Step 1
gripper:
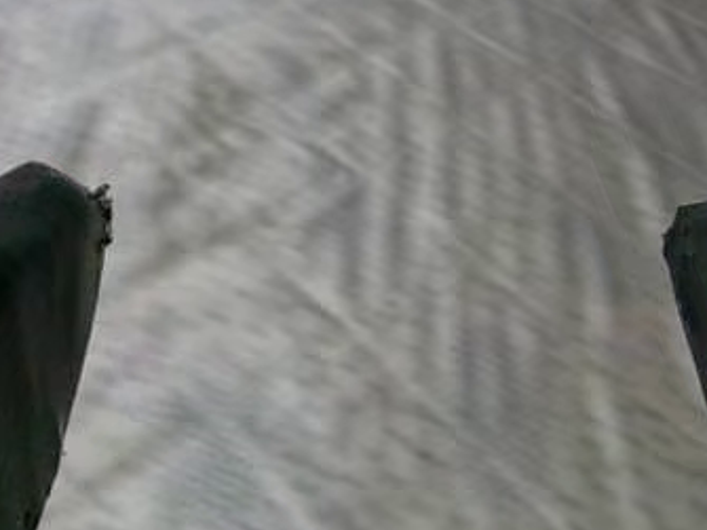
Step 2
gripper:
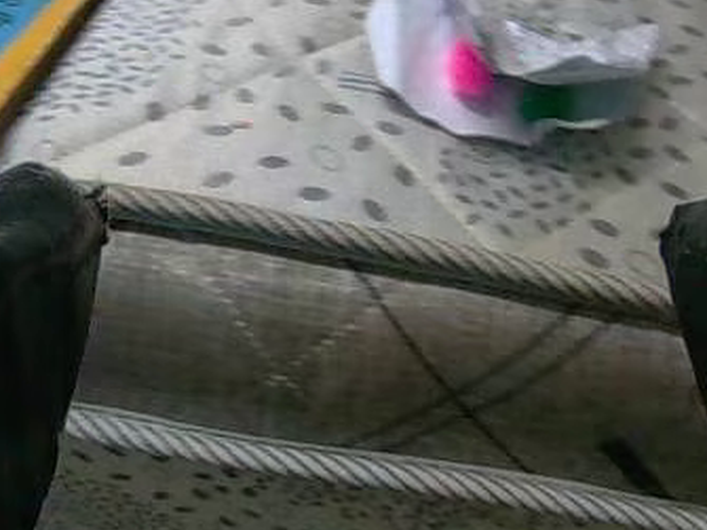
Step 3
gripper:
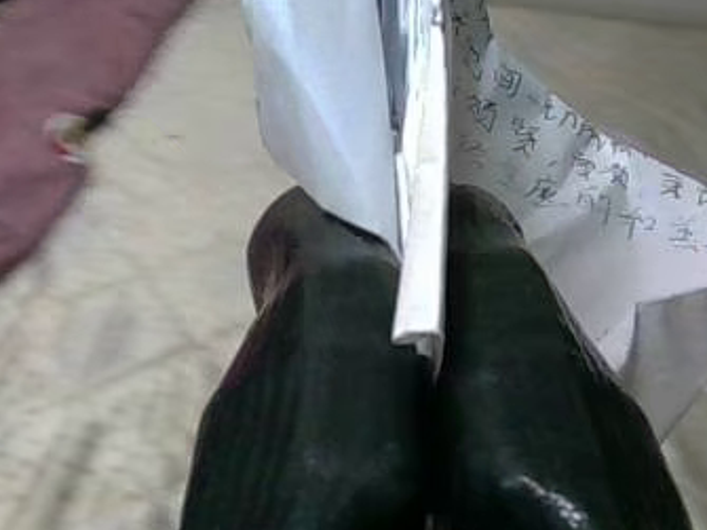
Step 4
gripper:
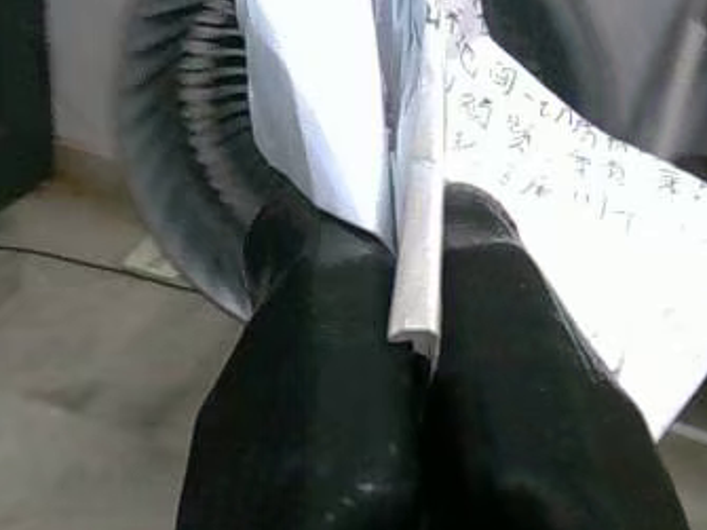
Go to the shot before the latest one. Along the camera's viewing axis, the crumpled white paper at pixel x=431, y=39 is 3.2 inches out.
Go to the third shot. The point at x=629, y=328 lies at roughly 5.0 inches from the camera.
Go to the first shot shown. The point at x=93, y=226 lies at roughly 3.7 inches from the camera.
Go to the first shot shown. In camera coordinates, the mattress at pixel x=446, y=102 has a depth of 25.0 inches.
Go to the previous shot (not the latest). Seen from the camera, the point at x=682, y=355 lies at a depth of 5.1 inches.
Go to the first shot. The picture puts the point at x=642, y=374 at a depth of 19.6 inches.
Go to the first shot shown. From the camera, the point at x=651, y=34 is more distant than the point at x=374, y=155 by 5.4 inches.
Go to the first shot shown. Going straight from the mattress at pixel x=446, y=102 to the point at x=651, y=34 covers 8.7 inches.
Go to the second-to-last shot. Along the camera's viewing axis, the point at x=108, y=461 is 21.9 inches out.
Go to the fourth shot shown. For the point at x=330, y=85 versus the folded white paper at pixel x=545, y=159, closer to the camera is the point at x=330, y=85.
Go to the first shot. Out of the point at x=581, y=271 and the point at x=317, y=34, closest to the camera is the point at x=581, y=271.
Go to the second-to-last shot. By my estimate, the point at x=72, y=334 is 25.2 inches from the camera.
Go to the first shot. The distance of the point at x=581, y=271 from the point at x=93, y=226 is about 18.8 inches.
